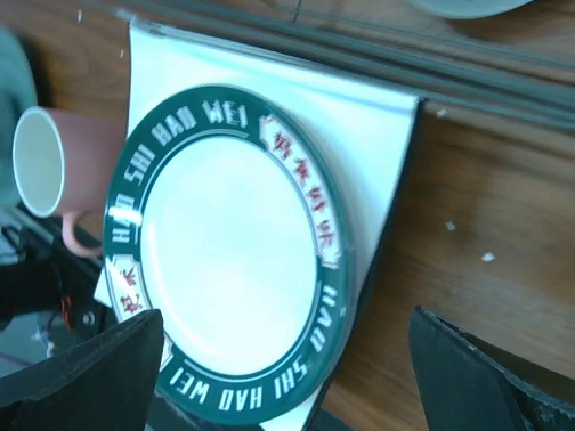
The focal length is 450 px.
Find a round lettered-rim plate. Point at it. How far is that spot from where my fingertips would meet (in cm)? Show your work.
Where the fingertips would meet: pixel (284, 313), depth ≈ 14.9 cm
Round lettered-rim plate: pixel (227, 232), depth ≈ 27.6 cm
Forward = object depth - fingertip depth = 27.6 - 14.9 = 12.7 cm
Right of the fingertips ≈ -3.6 cm
Down from the fingertips ≈ -3.4 cm
Straight-line distance = sqrt(forward^2 + right^2 + down^2) = sqrt(12.7^2 + (-3.6)^2 + (-3.4)^2) = 13.6 cm
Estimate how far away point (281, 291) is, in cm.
25.5
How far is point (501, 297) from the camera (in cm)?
25.0
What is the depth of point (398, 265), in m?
0.285
